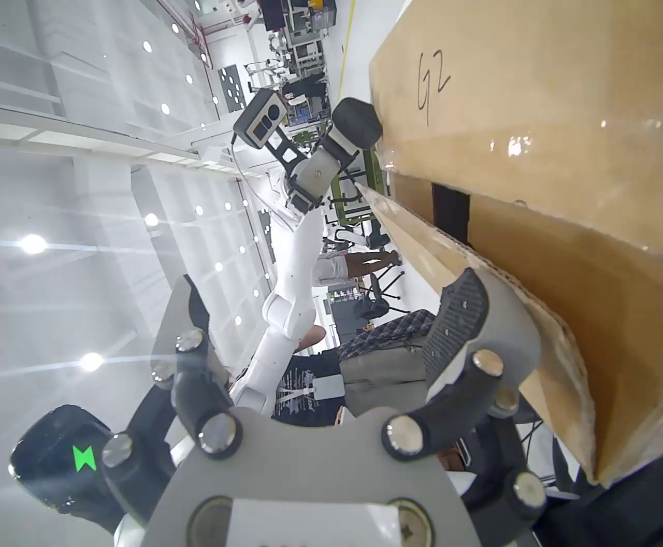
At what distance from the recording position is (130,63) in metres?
3.92

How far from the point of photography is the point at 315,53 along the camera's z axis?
13.667ft

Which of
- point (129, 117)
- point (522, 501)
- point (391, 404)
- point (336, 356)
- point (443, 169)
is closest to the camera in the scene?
point (522, 501)

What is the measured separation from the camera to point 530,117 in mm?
85

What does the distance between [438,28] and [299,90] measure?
5525mm

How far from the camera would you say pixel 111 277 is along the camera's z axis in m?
3.80

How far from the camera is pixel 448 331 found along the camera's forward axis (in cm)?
8.3

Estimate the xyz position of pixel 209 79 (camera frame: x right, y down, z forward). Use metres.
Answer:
(-2.693, -4.585, 5.831)

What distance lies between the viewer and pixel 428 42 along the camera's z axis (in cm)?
13.6

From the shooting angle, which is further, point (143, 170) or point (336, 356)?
point (143, 170)

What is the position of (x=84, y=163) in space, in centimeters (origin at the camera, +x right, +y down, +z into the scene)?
(-357.9, -156.5, 357.0)

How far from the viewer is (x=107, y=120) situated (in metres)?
3.58

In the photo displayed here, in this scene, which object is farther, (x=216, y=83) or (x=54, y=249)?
(x=216, y=83)

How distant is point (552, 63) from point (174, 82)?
6830 millimetres

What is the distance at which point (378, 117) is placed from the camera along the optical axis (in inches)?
10.59

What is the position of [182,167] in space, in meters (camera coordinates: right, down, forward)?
(-2.964, -2.124, 5.251)

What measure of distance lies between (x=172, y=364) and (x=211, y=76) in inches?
307.97

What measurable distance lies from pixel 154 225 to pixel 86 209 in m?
1.06

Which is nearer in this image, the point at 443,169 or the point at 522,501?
the point at 522,501

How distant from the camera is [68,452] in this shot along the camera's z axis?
410 mm

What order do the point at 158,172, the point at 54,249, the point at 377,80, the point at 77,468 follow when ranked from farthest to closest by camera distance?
the point at 158,172 → the point at 54,249 → the point at 77,468 → the point at 377,80

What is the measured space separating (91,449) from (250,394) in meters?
0.32

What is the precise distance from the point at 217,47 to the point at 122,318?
6261 millimetres
